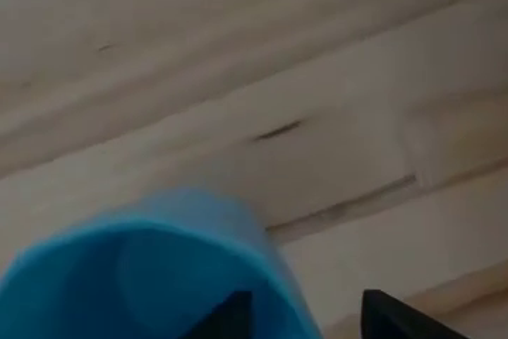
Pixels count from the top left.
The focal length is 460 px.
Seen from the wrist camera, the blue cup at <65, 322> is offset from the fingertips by 7.4 centimetres left.
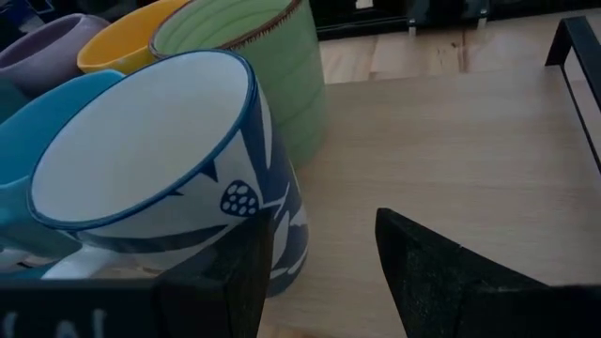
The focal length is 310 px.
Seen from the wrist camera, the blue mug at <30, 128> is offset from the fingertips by 16.4 centimetres left.
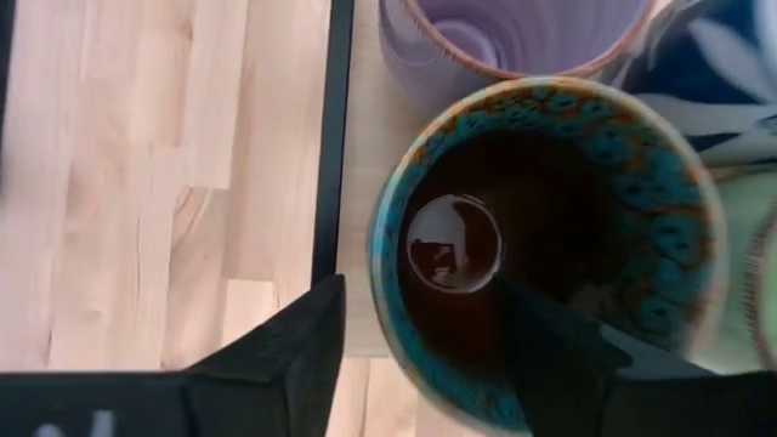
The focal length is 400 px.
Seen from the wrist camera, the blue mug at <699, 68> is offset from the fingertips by 10.0 centimetres right.
